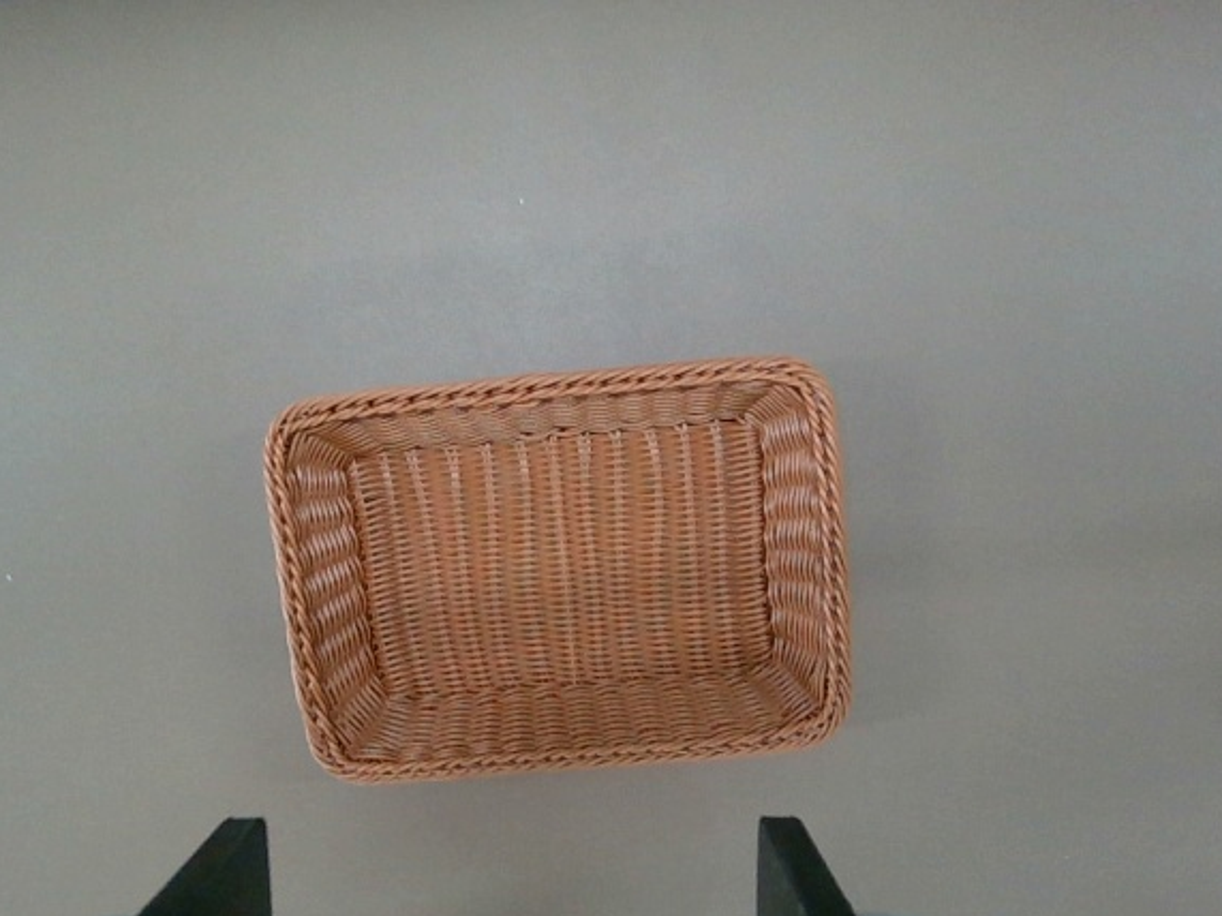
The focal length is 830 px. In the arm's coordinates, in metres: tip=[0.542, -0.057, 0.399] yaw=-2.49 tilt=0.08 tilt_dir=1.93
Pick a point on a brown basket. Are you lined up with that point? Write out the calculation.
Brown basket: at (302, 643)
Where the gripper would land: (566, 517)
Offset right in the image ≈ -0.161 m
Offset up in the image ≈ -0.066 m
Image right, in the arm's axes = (cos(yaw), sin(yaw)) = (cos(-2.49), sin(-2.49)) = (-0.795, -0.606)
Image up, in the arm's axes = (-sin(yaw), cos(yaw)) = (0.606, -0.795)
Move = offset right * image right + offset up * image up = -0.161 * (-0.795, -0.606) + (-0.066) * (0.606, -0.795) = (0.088, 0.150) m
New position = tip + move = (0.542, -0.057) + (0.088, 0.150) = (0.630, 0.093) m
Length of the move = sqrt(0.088^2 + 0.150^2) = 0.174 m
Lined up (within 0.02 m)? 0.174 >= 0.02, so no
